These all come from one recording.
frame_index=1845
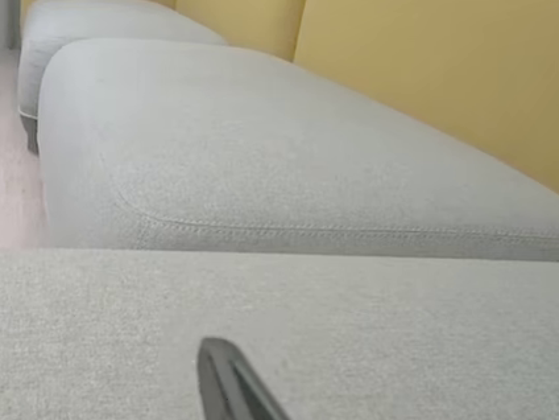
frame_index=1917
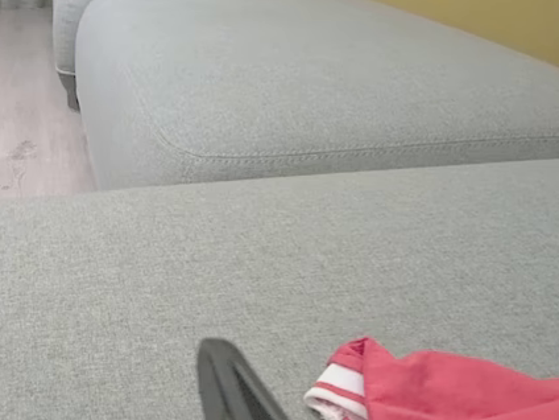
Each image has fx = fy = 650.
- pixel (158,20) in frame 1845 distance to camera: 209.0 centimetres
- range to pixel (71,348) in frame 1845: 29.7 centimetres
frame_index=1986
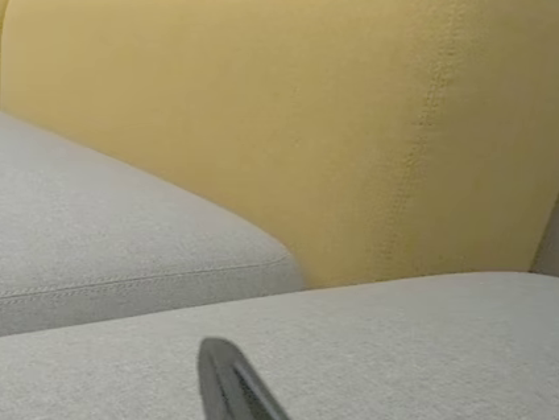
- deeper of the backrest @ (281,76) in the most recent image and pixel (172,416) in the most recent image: The backrest @ (281,76) in the most recent image
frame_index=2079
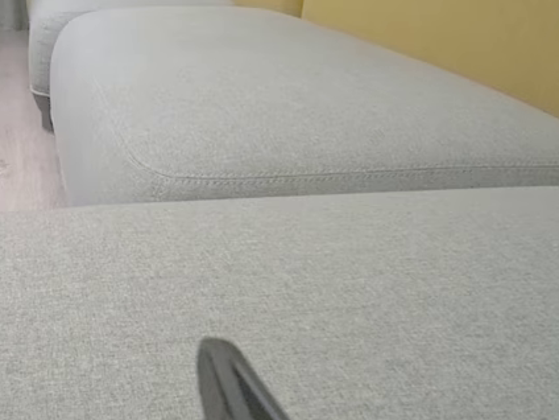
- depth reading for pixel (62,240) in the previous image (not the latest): 57.2 centimetres
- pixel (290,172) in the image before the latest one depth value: 81.9 centimetres
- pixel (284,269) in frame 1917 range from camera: 36.1 centimetres
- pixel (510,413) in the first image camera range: 32.2 centimetres
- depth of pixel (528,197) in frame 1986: 85.6 centimetres
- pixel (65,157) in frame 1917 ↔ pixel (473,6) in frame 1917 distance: 87.0 centimetres
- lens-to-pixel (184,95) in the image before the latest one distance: 96.8 centimetres
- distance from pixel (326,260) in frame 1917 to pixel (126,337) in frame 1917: 12.7 centimetres
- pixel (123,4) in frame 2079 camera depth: 178.5 centimetres
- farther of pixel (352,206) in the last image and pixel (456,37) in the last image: Pixel (456,37) in the last image
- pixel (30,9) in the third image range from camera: 135.7 centimetres
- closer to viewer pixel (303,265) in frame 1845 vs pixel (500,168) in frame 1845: Pixel (303,265) in frame 1845
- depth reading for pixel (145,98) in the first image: 93.9 centimetres
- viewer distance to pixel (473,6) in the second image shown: 123.3 centimetres
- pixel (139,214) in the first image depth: 62.6 centimetres
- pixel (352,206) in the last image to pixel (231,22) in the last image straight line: 91.2 centimetres
